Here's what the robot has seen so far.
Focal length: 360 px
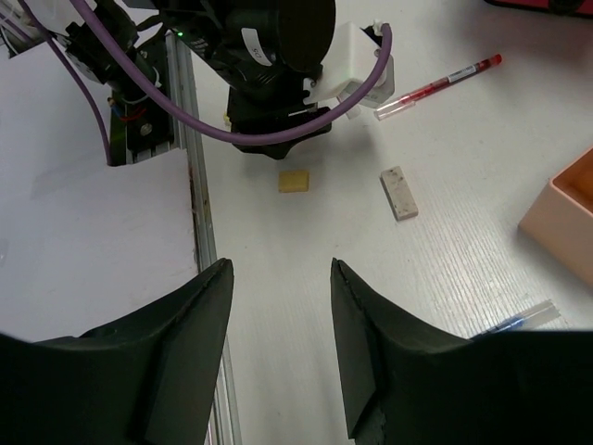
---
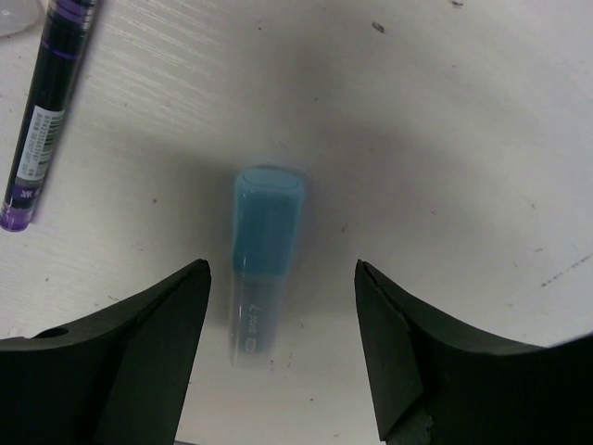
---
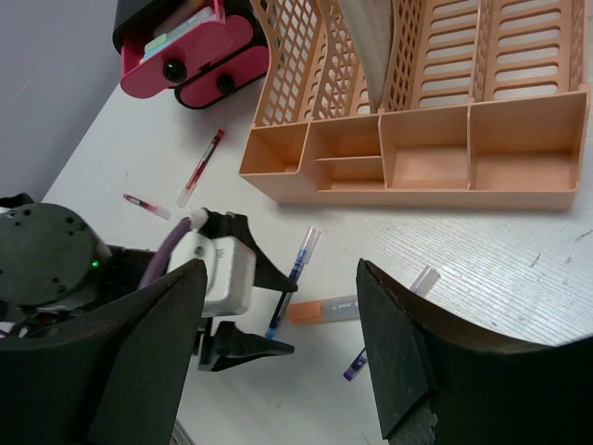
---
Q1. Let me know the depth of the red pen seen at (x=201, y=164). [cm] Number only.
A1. 59.5

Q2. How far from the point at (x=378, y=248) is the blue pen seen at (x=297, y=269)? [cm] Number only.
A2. 10.1

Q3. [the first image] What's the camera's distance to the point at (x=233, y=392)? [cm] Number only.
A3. 35.3

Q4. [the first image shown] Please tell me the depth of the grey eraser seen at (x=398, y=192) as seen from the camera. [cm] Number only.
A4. 36.4

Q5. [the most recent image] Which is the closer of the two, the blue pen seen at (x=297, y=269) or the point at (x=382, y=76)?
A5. point at (x=382, y=76)

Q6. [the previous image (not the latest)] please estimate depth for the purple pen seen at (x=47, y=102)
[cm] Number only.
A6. 10.8

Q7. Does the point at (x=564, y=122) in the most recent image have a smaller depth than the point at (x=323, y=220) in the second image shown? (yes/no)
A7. no

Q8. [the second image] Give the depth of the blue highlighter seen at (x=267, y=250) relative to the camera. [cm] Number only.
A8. 13.6

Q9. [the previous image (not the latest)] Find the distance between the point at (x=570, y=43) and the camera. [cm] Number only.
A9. 10.7

